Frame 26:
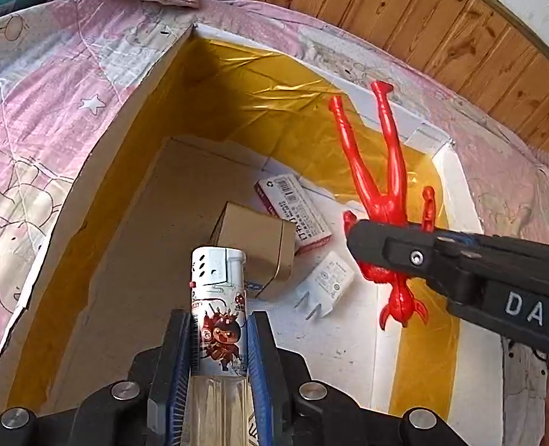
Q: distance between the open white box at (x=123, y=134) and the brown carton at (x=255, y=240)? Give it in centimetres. Roughly 10.7 centimetres.
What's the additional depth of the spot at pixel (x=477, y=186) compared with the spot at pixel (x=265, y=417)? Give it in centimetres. Roughly 42.7 centimetres.
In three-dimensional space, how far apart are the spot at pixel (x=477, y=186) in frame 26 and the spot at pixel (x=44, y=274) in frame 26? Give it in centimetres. Roughly 56.3 centimetres.
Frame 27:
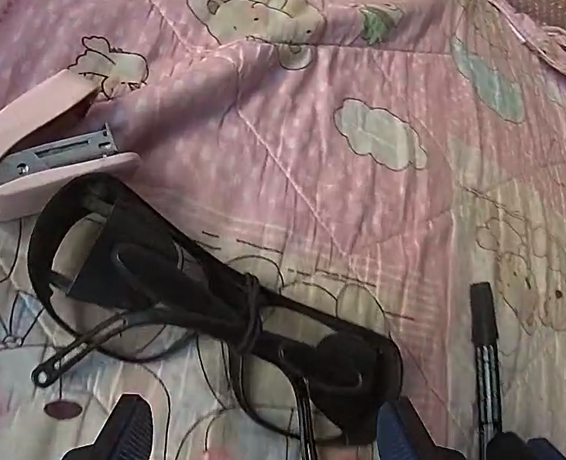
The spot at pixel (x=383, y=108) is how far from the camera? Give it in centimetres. Roughly 28.1 centimetres.
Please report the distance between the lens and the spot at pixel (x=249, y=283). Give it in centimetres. Roughly 17.8 centimetres.
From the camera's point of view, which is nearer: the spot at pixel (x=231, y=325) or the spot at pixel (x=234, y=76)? The spot at pixel (x=231, y=325).
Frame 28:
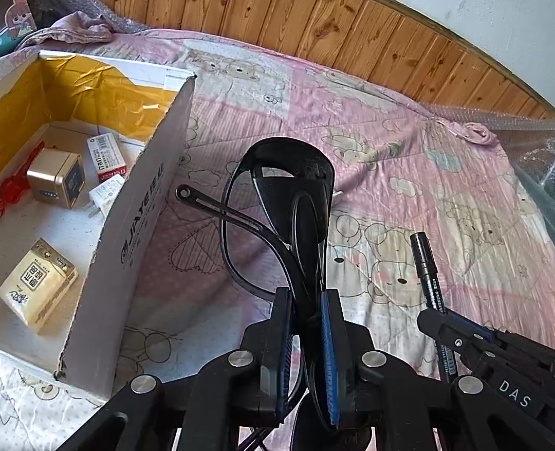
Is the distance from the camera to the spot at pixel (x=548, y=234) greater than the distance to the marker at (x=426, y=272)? Yes.
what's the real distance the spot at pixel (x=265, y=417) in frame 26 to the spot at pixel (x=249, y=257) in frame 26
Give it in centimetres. Roughly 15.6 centimetres.
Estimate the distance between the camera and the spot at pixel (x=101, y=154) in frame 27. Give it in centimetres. Roughly 15.3 centimetres.
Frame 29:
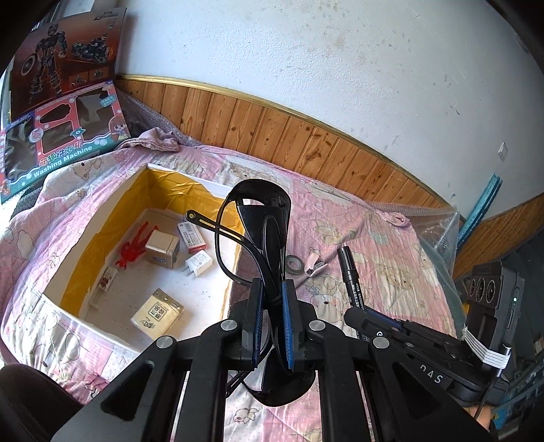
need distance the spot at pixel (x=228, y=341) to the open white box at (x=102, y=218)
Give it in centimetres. Roughly 30.4 centimetres.
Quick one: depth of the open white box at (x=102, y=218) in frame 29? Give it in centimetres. Roughly 24.5 centimetres.
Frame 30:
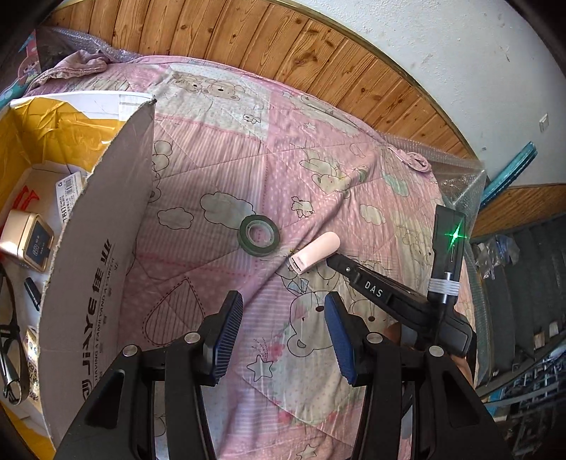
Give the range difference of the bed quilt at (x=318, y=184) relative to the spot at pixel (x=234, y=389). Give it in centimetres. Roughly 17.6 centimetres.
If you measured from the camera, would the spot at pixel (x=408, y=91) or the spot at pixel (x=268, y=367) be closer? The spot at pixel (x=268, y=367).
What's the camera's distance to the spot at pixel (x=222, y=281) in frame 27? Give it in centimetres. Roughly 17.0 centimetres.
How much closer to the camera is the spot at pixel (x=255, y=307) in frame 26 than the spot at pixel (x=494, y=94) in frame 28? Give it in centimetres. 39.0 centimetres.
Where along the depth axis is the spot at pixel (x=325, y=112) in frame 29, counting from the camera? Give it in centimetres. Roughly 61.0 centimetres.
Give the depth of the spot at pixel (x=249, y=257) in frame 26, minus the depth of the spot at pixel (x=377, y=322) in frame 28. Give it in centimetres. -9.7 centimetres.
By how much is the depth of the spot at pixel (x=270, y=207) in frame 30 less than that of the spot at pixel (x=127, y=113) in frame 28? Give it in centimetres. 7.0 centimetres.
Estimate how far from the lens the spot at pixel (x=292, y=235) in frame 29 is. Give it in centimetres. Roughly 53.4 centimetres.
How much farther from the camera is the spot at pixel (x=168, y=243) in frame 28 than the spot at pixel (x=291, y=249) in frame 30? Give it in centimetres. 6.3 centimetres.
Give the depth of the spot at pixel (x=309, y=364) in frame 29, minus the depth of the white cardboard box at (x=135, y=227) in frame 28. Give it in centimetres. -16.9 centimetres.
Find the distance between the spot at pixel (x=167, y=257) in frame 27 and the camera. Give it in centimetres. Roughly 15.0 centimetres.
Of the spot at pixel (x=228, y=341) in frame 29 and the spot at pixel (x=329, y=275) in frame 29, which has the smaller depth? The spot at pixel (x=228, y=341) in frame 29.
